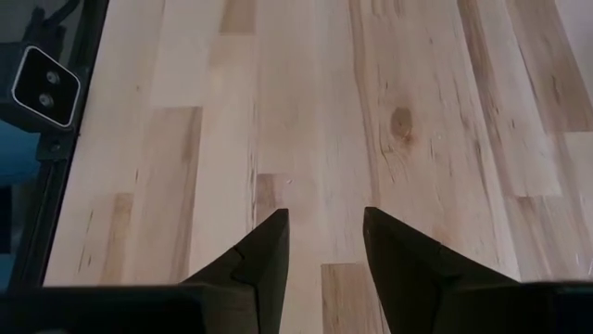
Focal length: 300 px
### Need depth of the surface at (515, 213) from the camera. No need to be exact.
0.21 meters.

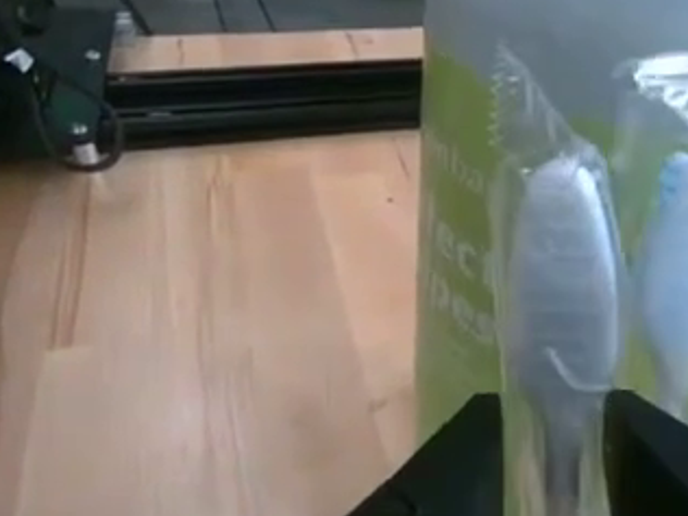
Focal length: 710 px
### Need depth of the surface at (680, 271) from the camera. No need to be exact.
0.10 meters.

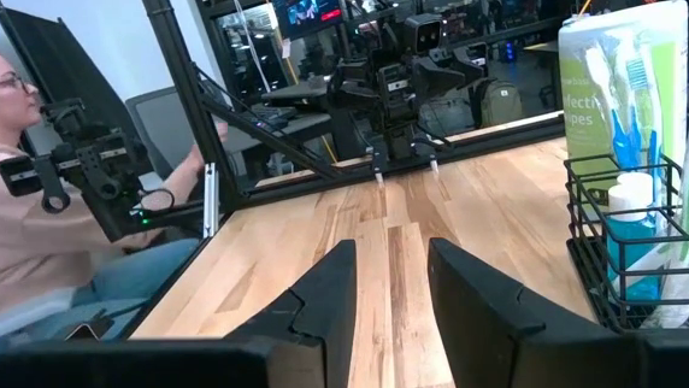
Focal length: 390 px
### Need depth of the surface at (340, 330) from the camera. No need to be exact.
0.07 meters.

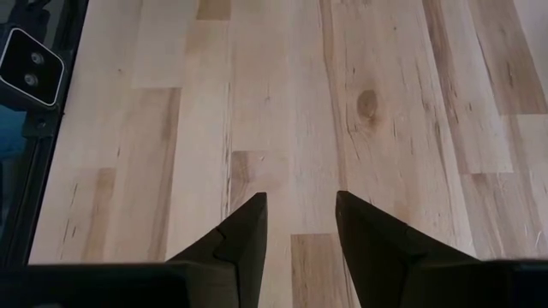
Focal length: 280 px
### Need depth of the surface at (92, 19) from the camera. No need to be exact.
0.25 meters.

